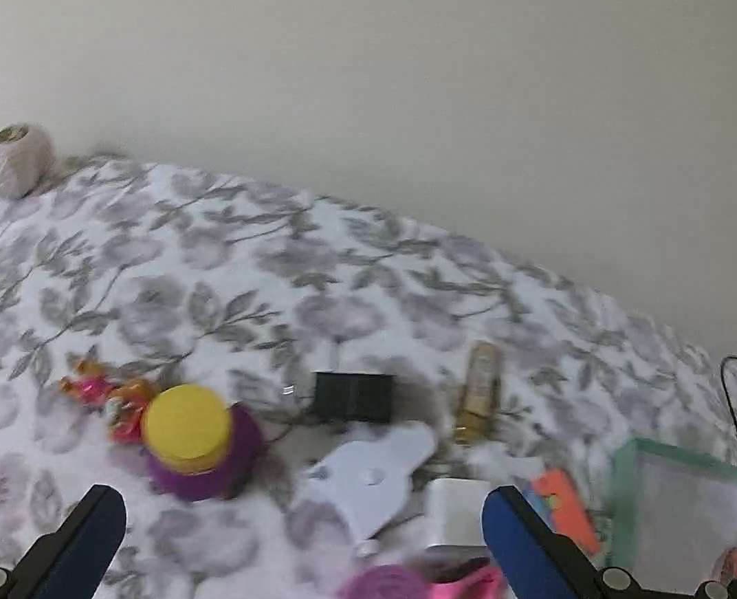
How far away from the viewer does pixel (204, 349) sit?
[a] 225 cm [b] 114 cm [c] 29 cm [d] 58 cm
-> [c]
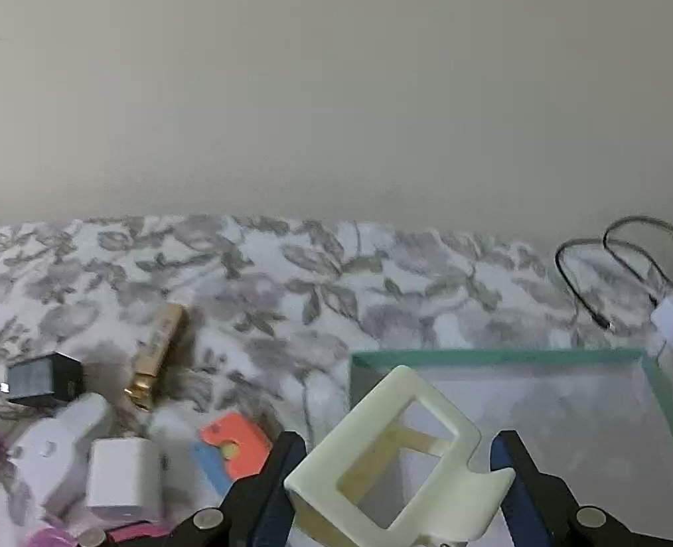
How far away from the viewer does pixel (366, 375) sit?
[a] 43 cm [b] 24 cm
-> [b]
